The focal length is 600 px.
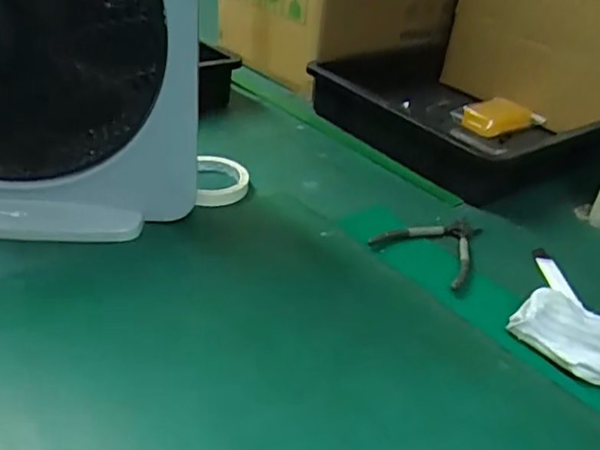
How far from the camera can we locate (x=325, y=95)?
91.2 centimetres

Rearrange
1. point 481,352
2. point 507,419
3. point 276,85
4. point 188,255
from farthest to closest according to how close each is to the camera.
point 276,85
point 188,255
point 481,352
point 507,419

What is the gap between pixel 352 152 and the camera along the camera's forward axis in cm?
85.8

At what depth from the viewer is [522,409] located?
1.601 feet

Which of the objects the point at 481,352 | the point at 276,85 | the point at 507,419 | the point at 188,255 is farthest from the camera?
the point at 276,85

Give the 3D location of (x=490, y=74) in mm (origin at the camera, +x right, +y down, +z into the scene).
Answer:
(381, -302, 1197)

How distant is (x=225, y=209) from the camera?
692 mm

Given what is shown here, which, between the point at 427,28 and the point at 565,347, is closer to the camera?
the point at 565,347

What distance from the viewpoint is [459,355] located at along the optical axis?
0.53 metres

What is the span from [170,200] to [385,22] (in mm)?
597

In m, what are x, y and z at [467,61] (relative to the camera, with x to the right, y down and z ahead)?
(0.324, -0.315, 1.156)

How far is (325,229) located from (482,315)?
0.610ft

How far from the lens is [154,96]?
1.907ft

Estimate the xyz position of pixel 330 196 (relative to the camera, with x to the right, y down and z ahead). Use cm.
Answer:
(3.7, -3.4, 71.3)

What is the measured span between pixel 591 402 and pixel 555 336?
0.06 m

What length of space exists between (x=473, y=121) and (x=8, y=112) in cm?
67.5

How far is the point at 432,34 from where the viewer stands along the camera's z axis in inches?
43.32

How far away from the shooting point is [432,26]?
1.09 meters

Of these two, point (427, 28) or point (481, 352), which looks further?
point (427, 28)

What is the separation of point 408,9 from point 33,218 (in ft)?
2.42

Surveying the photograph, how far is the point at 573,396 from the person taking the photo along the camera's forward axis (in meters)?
0.51

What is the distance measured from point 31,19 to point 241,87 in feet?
1.83

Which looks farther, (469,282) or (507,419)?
(469,282)
